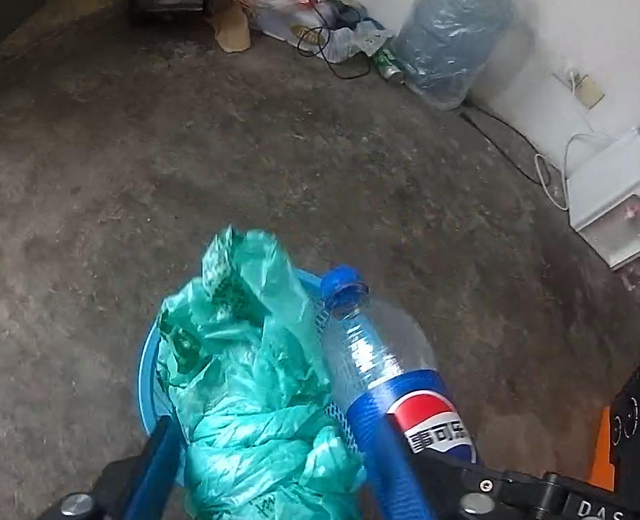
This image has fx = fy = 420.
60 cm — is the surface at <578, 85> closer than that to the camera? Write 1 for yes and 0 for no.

0

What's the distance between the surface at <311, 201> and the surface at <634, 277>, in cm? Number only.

124

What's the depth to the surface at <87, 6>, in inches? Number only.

34

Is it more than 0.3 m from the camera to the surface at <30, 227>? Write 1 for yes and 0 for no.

1

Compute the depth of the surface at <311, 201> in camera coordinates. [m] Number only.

0.78

